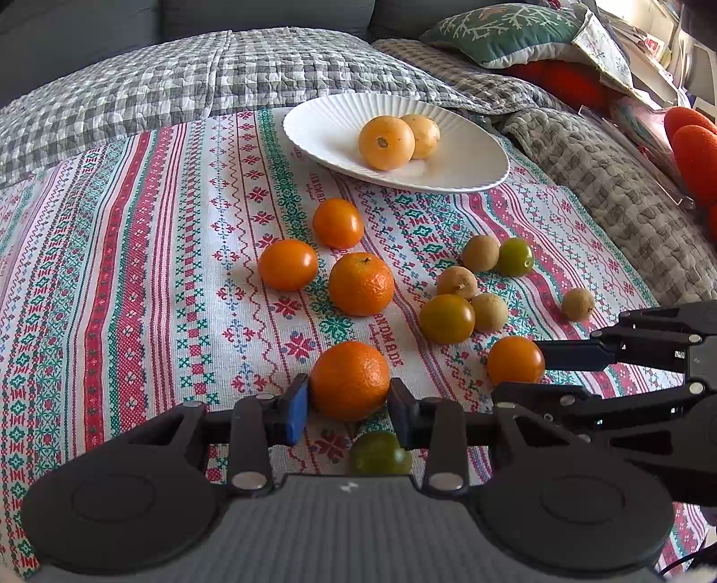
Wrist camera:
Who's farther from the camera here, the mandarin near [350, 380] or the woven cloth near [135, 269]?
the woven cloth
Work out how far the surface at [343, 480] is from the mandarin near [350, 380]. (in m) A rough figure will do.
roughly 0.07m
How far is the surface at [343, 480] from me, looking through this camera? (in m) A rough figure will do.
roughly 0.06m
